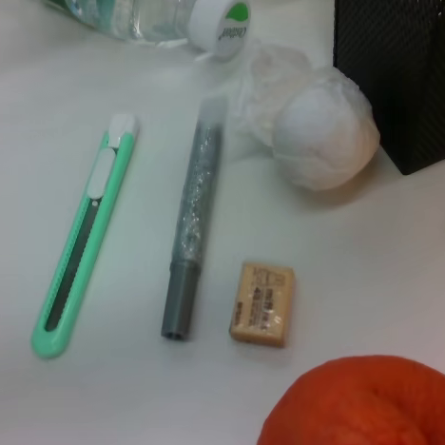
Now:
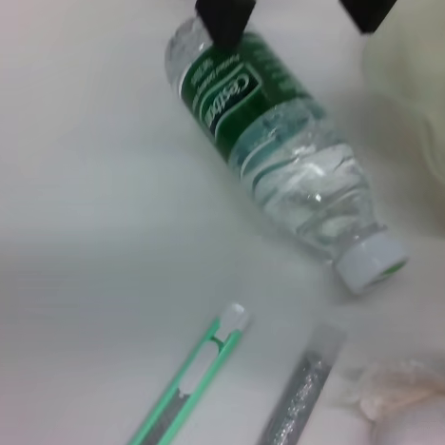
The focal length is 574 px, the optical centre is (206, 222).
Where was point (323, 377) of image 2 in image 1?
[218, 137]
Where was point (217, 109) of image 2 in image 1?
out of view
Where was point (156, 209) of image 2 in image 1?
[22, 83]
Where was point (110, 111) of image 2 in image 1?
out of view
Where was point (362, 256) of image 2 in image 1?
[204, 8]
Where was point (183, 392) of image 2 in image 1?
[94, 198]
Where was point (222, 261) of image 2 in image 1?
[97, 95]
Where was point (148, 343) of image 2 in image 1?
[52, 182]
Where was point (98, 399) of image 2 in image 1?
[19, 243]
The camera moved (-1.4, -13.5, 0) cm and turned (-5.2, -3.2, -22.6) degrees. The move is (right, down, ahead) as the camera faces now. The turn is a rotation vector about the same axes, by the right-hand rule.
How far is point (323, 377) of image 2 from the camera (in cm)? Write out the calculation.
Same point in image 1: (218, 137)
Lens distortion: small
Without the rotation = (218, 137) rotated by (5.2, 3.2, 22.6) degrees = (293, 102)
Disparity in y = 102 - 377 = -275 px
Pixels from centre = 102 - 222 = -120 px
Depth = (focal length * move down - pixels from centre * move ahead) / disparity = (574 * (-13.5) - (-120) * 0) / (-275) = (-7749 - 0) / (-275) = -7749 / (-275) = 28.2 cm
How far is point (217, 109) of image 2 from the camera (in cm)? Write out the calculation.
Same point in image 1: out of view, so can't triangulate
Estimated depth ≈ 30.5 cm
